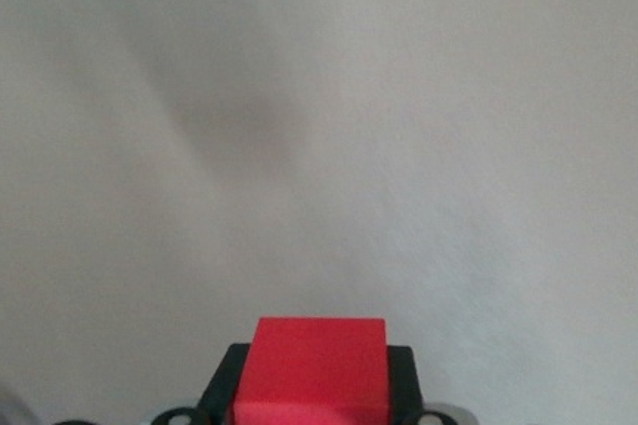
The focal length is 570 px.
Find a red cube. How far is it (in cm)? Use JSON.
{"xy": [310, 408], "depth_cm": 12.0}
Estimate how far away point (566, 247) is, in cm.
27.1
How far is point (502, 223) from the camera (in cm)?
26.2
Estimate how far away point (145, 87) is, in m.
0.235
